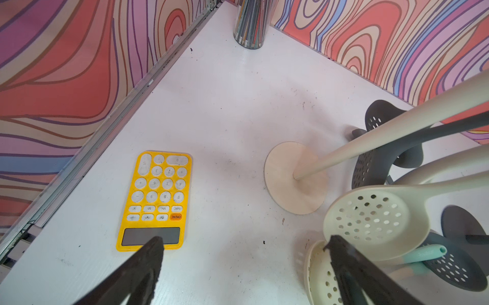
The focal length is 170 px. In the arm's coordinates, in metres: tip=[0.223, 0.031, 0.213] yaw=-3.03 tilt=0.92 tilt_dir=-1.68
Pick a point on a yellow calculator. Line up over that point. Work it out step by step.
Yellow calculator: pixel (156, 200)
Going straight down, the gripper lands at: (211, 236)
Offset right in the image ≈ -0.089 m
Offset up in the image ≈ 0.047 m
Image right, in the arm's axes = (cos(yaw), sin(yaw)) = (cos(-3.03), sin(-3.03)) = (-0.994, -0.111)
Image up, in the arm's axes = (-sin(yaw), cos(yaw)) = (0.111, -0.994)
Move = offset right · image right + offset up · image up = -0.089 · (-0.994, -0.111) + 0.047 · (0.111, -0.994) = (0.094, -0.037) m
Goal = tip + move = (0.223, 0.031) + (0.094, -0.037) = (0.317, -0.006) m
Distance to move = √(0.094² + (-0.037)²) = 0.101 m
Lined up before moving (within 0.02 m)? 0.101 ≥ 0.02, so no
